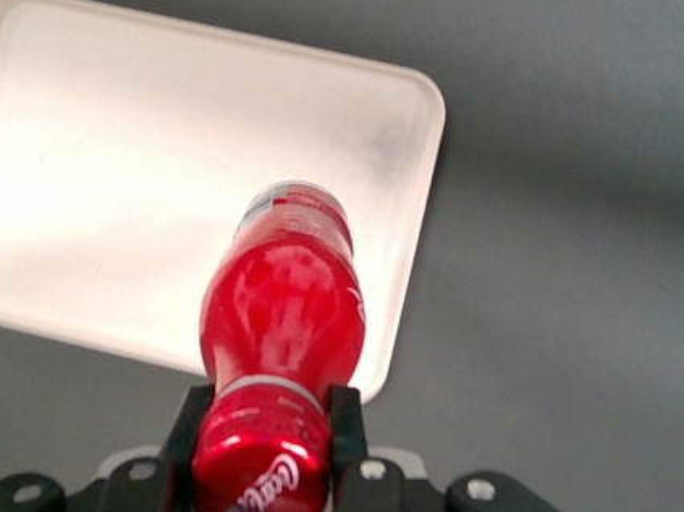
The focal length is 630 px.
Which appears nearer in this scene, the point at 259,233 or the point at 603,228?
the point at 259,233

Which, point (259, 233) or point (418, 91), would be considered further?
point (418, 91)

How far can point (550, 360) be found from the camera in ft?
1.67

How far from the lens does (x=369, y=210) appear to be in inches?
19.40

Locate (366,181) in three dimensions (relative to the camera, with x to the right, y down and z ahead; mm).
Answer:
(19, -59, 490)

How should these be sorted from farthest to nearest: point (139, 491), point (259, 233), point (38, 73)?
point (38, 73) > point (259, 233) > point (139, 491)

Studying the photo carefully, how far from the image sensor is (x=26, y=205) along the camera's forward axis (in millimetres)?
486

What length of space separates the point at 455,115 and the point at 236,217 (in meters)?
0.19

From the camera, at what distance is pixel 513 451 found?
514 mm

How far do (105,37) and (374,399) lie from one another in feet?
1.18

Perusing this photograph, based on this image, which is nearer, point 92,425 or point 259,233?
point 259,233

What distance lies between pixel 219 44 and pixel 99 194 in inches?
6.05

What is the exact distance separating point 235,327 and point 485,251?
370 mm

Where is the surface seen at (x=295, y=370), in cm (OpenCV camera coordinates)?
(-1.1, 2.6, 14.5)

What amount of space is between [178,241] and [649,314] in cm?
37.5

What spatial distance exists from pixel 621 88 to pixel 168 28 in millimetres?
359

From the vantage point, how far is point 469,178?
0.49 metres

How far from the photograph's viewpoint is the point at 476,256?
499 mm

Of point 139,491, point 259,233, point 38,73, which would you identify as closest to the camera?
point 139,491

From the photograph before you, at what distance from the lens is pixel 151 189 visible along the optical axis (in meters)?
0.49

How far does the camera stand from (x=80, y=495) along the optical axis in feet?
0.36

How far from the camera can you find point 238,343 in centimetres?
15.2

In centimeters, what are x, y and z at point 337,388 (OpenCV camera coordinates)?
(-0.1, 3.1, 15.1)
